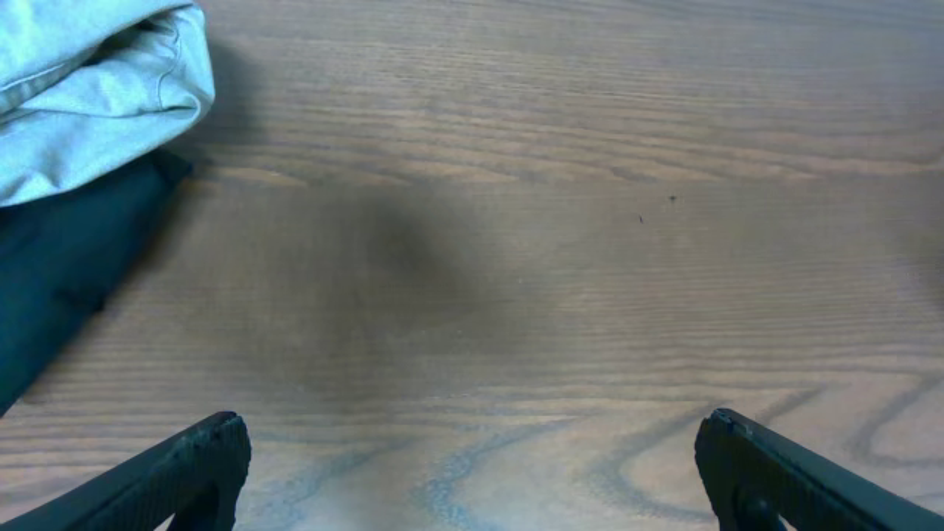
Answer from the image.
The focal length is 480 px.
Question: How far into the scene is the cloth @ (106, 75), counting from the camera? No need to be exact.
Answer: 9 inches.

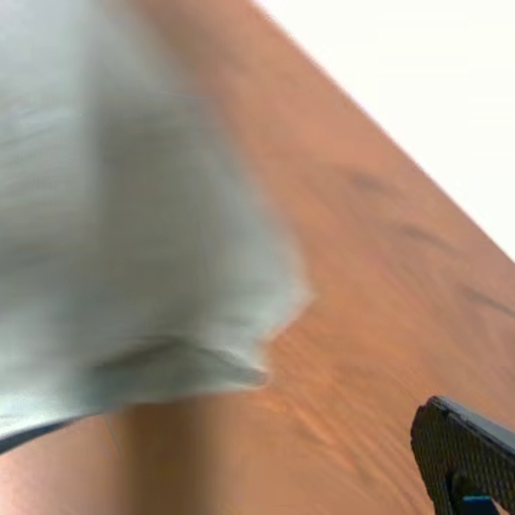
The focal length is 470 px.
Question: How far into the scene is the cloth @ (15, 251), counting from the camera? No need to be exact.
Answer: 14 inches.

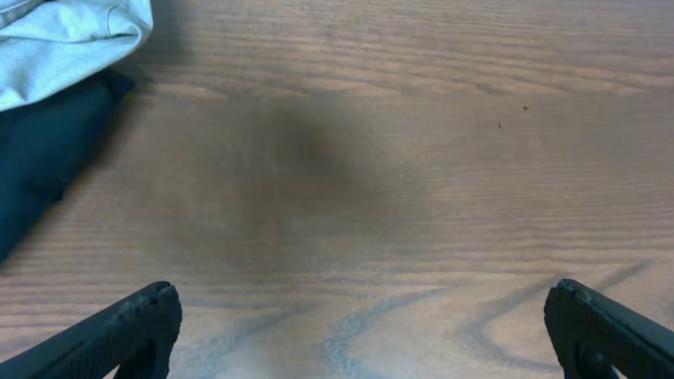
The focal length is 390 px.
Question: How far into the scene is the dark garment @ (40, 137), counting from the camera? No need to be exact.
Answer: 9 inches.

